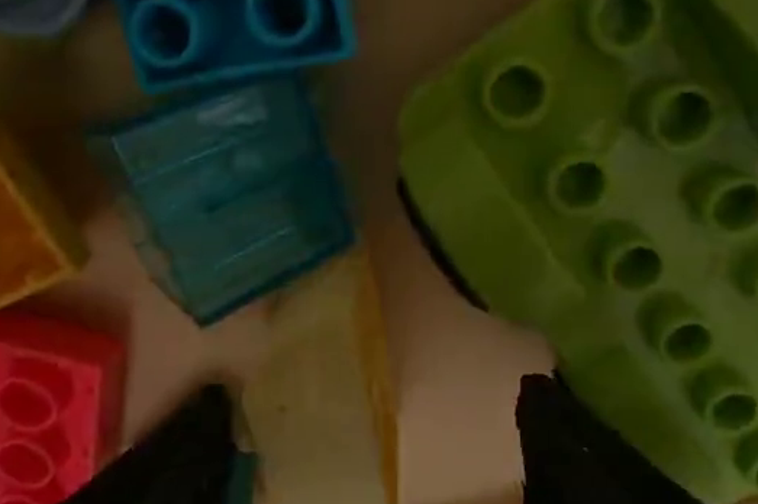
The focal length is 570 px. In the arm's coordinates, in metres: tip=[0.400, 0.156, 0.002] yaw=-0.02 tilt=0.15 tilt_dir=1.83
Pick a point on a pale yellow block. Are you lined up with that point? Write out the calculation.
Pale yellow block: at (318, 423)
Going straight down, the gripper lands at: (379, 409)
Gap right in the picture: about -0.008 m
Gap up in the picture: about 0.005 m (measured parallel to the ground, though from here the point appears below the landing spot)
Picture right, in the arm's axes = (cos(yaw), sin(yaw)) = (cos(-0.02), sin(-0.02)) = (1.000, -0.020)
Picture up, in the arm's axes = (-sin(yaw), cos(yaw)) = (0.020, 1.000)
Move = gap right * picture right + gap up * picture up = -0.008 * (1.000, -0.020) + 0.005 * (0.020, 1.000) = (-0.008, 0.005) m
Target = tip + move = (0.400, 0.156) + (-0.008, 0.005) = (0.392, 0.161) m
Length of the move = sqrt((-0.008)^2 + 0.005^2) = 0.009 m
Lined up (within 0.02 m)? 0.009 < 0.02, so yes
